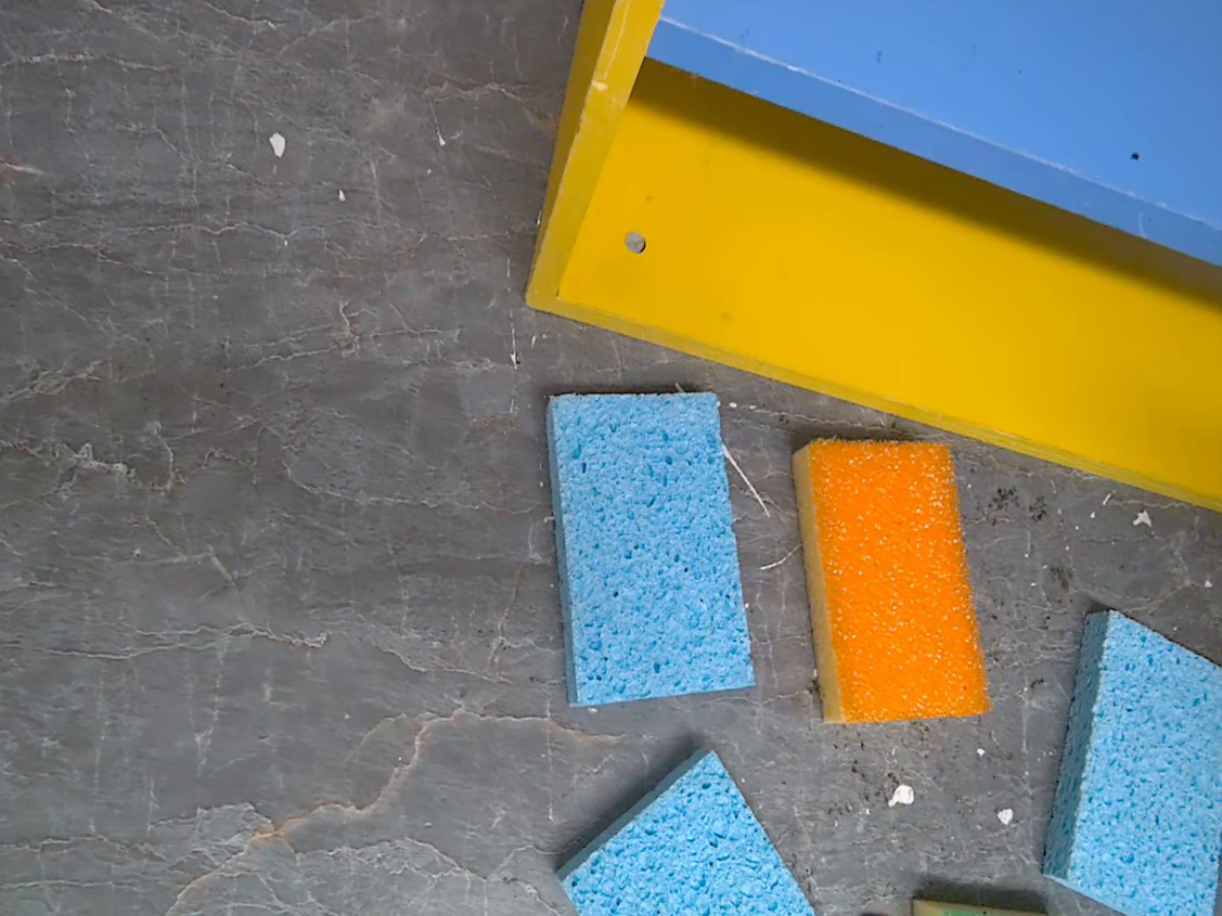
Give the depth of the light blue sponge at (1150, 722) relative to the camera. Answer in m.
I'd estimate 0.333 m.

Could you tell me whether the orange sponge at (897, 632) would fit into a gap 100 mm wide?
yes

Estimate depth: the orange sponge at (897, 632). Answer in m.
About 0.309 m.

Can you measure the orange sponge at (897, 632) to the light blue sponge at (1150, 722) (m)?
Around 0.137 m.

